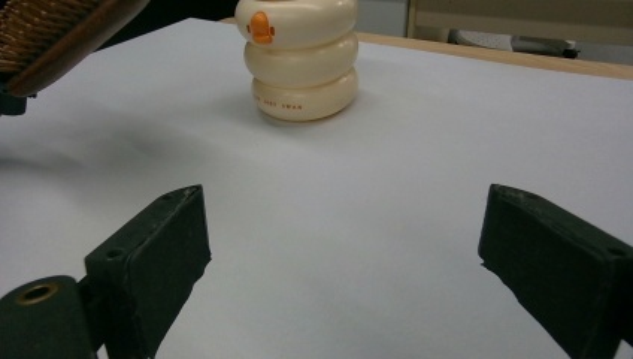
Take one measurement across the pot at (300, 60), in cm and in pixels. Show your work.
Physical size ≈ 9.3 cm
Opposite edges: (245, 60), (354, 60)
Apparent size = 354 − 245 = 109 px
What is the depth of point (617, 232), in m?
0.176
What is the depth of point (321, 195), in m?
0.222
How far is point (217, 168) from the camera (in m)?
0.255
